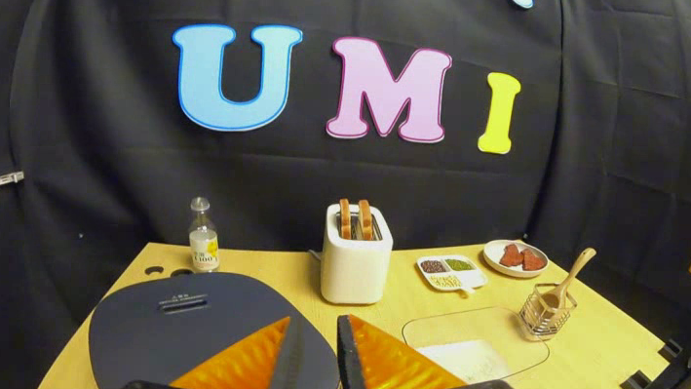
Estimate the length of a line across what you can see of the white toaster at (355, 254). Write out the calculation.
Physical size ≈ 12.7 cm
Edges: (323, 252), (389, 258)
Size in pixels = √((389 - 323)² + (258 - 252)²) = 66 px
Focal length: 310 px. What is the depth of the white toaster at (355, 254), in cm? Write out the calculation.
Depth = focal length × physical size / size in pixels = 310 × 12.7 / 66 = 59.7 cm
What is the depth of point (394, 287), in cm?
66.6
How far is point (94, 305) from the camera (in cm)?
72.2
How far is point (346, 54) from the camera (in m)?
0.772
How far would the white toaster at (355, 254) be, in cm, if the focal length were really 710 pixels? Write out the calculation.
Depth = focal length × physical size / size in pixels = 710 × 12.7 / 66 = 136.6 cm
